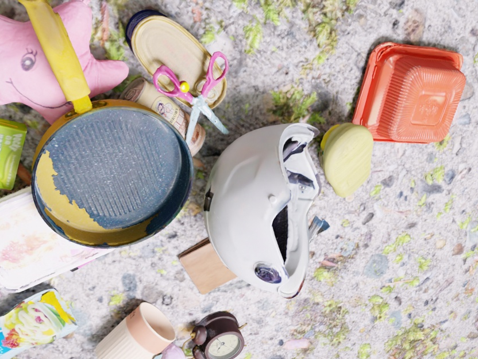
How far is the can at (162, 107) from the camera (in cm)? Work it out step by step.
Endpoints: (127, 85), (203, 144)
Actual size ≈ 12.9 cm
Size in pixels = √((203 - 127)² + (144 - 85)²) = 96 px
Focal length ≈ 530 px
Depth = focal length · actual size / size in pixels = 530 · 12.9 / 96 = 71.2 cm
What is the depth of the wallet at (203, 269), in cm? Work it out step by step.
Endpoints: (192, 246), (219, 287)
Actual size ≈ 8.3 cm
Size in pixels = √((219 - 192)² + (287 - 246)²) = 49 px
Depth = focal length · actual size / size in pixels = 530 · 8.3 / 49 = 89.8 cm
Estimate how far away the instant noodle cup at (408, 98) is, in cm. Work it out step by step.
Endpoints: (358, 93), (462, 93)
Actual size ≈ 16.8 cm
Size in pixels = 462 - 358 = 104 px
Depth = focal length · actual size / size in pixels = 530 · 16.8 / 104 = 85.6 cm
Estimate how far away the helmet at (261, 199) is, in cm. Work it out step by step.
Endpoints: (289, 123), (261, 289)
Actual size ≈ 24.6 cm
Size in pixels = √((289 - 261)² + (289 - 123)²) = 168 px
Depth = focal length · actual size / size in pixels = 530 · 24.6 / 168 = 77.6 cm
